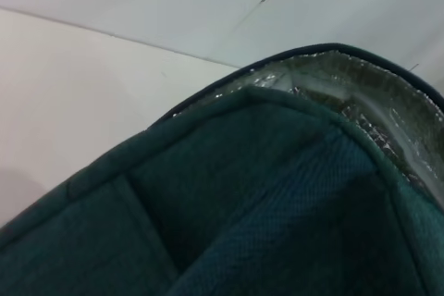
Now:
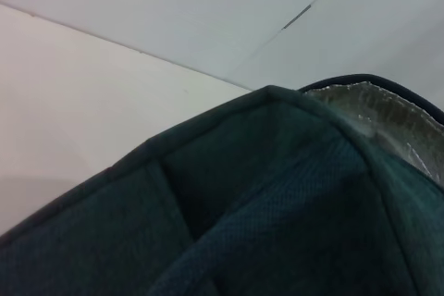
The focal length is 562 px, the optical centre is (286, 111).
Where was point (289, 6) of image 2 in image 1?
out of view
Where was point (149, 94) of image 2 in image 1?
[124, 81]
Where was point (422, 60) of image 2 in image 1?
[410, 23]
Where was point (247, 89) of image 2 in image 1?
[232, 66]
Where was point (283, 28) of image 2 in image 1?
[261, 1]
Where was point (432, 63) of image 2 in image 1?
[421, 25]
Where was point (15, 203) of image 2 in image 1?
out of view
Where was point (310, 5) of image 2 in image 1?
out of view
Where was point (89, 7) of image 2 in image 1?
out of view
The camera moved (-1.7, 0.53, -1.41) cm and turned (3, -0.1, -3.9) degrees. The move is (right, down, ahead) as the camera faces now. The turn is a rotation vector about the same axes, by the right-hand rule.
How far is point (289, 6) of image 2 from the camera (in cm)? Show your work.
Same point in image 1: out of view, so can't triangulate
Depth ~ 64.8 cm
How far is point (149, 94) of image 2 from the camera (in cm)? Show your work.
Same point in image 1: (124, 81)
Lens distortion: small
Corrected for the turn = (124, 81) rotated by (-3, 0.1, 3.9) degrees = (127, 100)
Parallax in x = 127 - 149 = -22 px
Pixels from centre = 127 - 286 = -159 px
Depth = (focal length * move right - pixels from centre * move ahead) / parallax = (562 * (-1.7) - (-159) * (-1.41)) / (-22) = (-955.4 - 224.19) / (-22) = -1179.59 / (-22) = 53.6 cm
